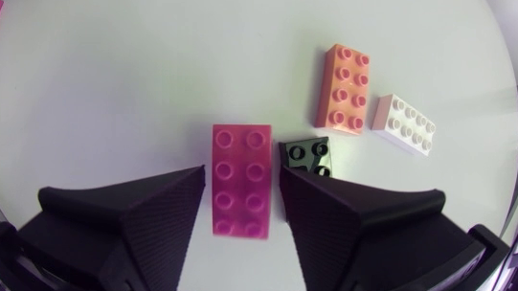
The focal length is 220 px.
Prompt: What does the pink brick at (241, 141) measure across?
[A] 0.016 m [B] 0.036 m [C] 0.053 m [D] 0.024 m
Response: B

